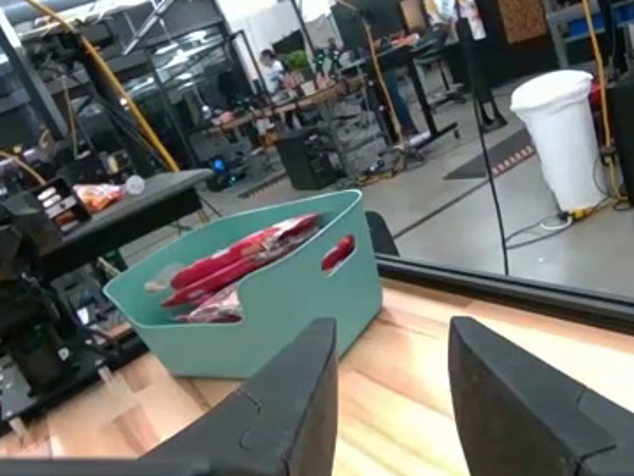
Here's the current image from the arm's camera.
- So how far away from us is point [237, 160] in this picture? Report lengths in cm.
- Close to 533.0 centimeters.
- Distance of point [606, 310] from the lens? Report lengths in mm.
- Depth: 419 millimeters.
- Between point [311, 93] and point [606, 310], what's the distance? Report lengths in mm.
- I'd say 4190 millimeters.
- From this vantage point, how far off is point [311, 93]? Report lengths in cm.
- Somewhere near 443.6 centimeters.
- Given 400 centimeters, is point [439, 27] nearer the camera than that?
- no
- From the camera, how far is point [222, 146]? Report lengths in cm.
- The depth is 530.5 centimeters.
